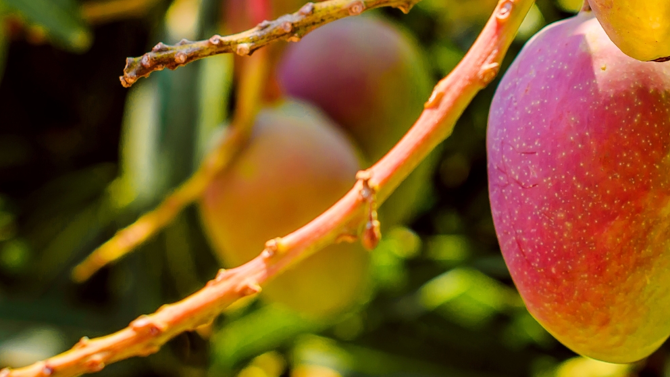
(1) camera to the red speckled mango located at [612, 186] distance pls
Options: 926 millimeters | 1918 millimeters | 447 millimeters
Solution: 447 millimeters
